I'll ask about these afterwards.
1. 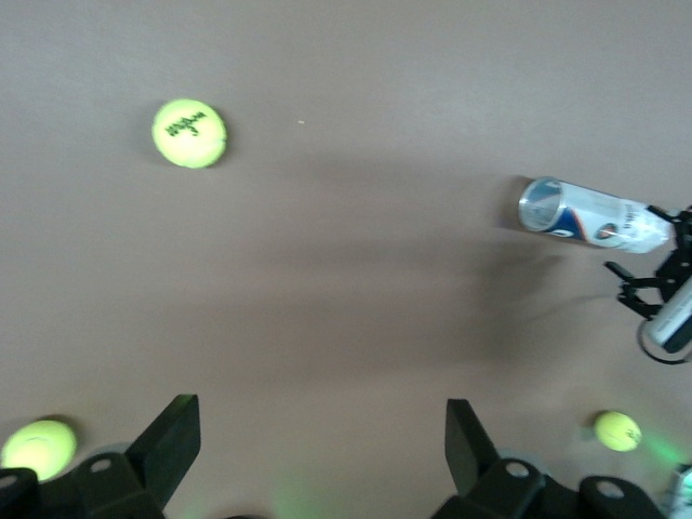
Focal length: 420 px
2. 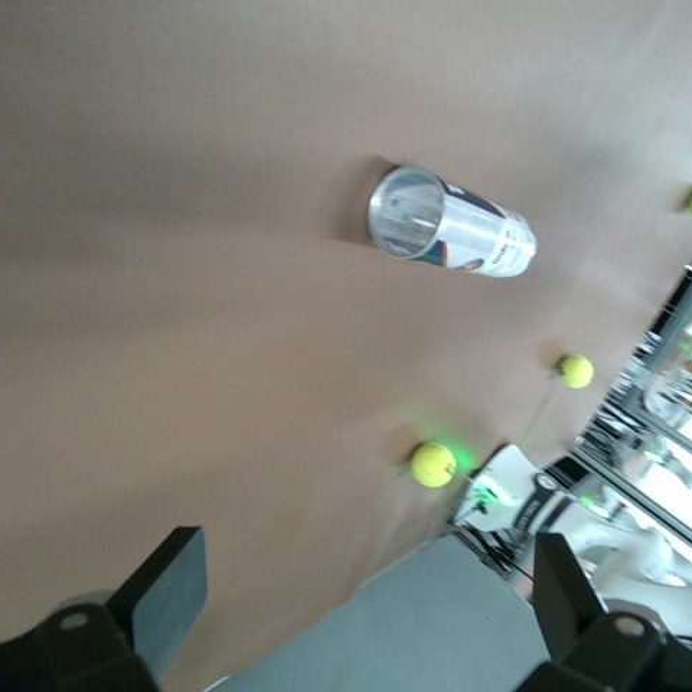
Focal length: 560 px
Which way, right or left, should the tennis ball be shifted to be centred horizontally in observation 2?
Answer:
Left.
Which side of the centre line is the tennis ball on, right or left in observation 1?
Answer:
Left.
